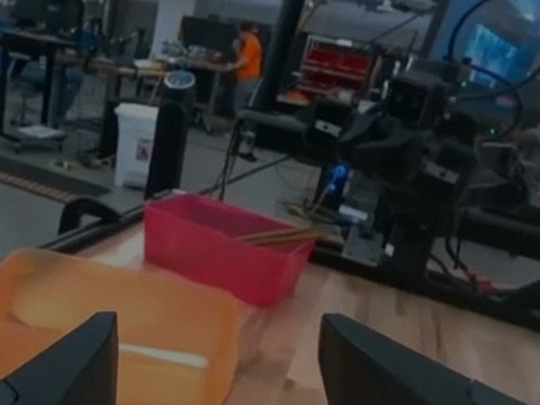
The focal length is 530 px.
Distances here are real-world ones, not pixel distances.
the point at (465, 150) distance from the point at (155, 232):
339 mm
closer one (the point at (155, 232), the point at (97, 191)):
the point at (155, 232)
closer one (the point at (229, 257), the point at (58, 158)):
the point at (229, 257)
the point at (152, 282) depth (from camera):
427 mm
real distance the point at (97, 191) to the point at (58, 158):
860 mm
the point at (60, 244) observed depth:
578 mm
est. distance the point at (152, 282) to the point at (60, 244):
207 mm
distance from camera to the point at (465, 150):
579 mm
